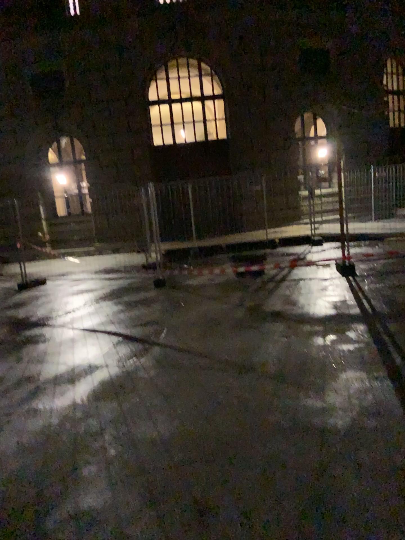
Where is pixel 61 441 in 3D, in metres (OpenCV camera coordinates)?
(-0.93, 1.17, 2.98)

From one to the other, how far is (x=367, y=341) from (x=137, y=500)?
2970 mm

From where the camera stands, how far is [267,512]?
2.08m

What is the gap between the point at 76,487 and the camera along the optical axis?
95.2 inches

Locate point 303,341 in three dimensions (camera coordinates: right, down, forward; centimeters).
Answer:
(105, 80, 463)

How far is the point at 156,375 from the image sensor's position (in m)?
3.99

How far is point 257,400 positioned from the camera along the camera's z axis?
3314 millimetres

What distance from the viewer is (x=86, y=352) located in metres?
4.83

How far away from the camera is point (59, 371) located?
171 inches

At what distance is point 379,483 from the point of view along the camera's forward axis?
2.23 metres

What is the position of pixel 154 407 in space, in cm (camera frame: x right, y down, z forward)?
(-35, 107, 335)

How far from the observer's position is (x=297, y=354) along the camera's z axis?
4.27 m

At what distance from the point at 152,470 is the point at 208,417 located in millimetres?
681

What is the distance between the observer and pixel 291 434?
2768 mm

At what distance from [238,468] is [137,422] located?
940 mm

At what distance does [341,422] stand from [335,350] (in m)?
1.50
